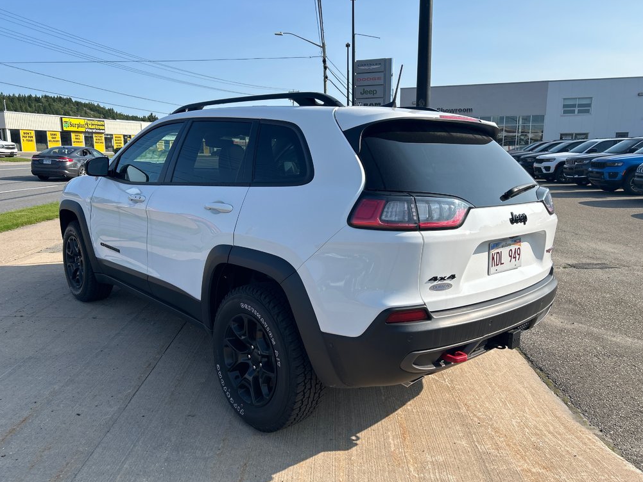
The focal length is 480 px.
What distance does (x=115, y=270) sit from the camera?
423 cm

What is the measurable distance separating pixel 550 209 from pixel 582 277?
10.9ft

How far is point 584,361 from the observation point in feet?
12.1

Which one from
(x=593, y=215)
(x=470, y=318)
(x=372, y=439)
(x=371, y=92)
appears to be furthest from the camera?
(x=371, y=92)

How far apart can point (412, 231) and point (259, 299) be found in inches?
37.1

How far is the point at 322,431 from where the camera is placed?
2.85 m

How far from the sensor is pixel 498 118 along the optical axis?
1774 inches

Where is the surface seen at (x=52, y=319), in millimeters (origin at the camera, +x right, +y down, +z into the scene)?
(-2504, 733, 4469)

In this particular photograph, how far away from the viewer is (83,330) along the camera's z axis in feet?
13.9

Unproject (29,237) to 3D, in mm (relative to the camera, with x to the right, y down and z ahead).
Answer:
(-4949, -60, 8138)

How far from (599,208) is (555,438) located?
11.0 m

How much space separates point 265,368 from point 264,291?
0.45 metres

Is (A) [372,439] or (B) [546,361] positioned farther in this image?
(B) [546,361]

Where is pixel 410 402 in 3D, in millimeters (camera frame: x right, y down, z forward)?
(593, 1077, 3186)

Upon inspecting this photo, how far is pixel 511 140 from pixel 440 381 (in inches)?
1825

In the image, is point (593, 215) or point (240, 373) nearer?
point (240, 373)

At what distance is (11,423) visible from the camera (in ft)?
9.31

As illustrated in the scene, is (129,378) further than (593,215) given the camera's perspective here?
No

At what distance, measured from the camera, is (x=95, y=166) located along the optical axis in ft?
13.8

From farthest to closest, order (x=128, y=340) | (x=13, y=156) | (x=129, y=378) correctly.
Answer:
(x=13, y=156), (x=128, y=340), (x=129, y=378)

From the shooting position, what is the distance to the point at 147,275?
3.74 m

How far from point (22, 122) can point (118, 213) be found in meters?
75.2

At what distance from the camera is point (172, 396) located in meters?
3.17
